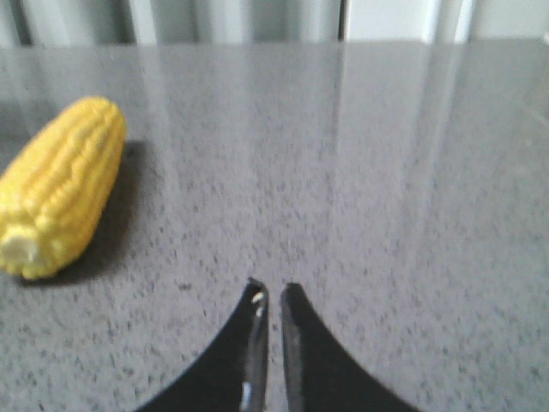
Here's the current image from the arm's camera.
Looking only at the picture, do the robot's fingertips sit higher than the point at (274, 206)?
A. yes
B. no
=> B.
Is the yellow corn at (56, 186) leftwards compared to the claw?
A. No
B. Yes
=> B.
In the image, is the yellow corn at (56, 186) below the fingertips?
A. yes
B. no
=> B.
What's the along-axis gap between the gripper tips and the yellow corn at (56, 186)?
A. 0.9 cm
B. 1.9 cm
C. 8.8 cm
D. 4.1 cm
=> C.
